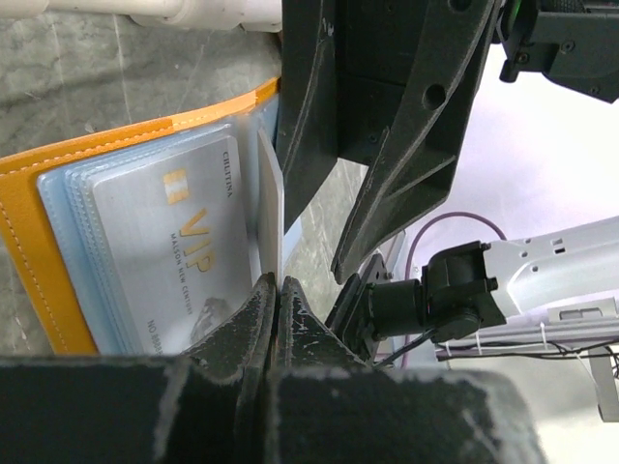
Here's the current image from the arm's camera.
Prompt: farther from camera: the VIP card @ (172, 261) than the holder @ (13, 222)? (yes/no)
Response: Yes.

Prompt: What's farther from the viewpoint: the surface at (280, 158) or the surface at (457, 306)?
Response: That's the surface at (457, 306).

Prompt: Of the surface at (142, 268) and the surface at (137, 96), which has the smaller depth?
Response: Should be the surface at (142, 268).

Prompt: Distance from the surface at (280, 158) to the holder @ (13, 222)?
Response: They're about 0.102 m apart.

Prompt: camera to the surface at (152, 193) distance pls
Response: Roughly 0.130 m.

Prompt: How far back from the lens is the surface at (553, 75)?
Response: I'd estimate 0.230 m.

